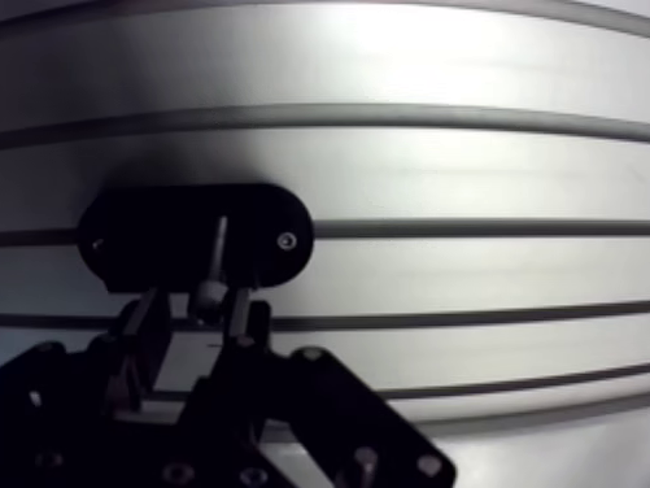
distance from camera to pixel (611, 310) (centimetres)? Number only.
24.8
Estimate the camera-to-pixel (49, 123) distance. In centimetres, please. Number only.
18.5
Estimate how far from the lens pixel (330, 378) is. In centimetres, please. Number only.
12.0
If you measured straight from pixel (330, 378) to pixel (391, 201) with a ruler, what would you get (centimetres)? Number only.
10.7
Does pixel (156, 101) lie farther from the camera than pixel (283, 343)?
No.
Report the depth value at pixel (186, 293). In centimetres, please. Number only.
20.9
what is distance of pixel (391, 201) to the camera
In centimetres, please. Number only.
20.9
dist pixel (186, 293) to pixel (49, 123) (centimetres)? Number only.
9.6
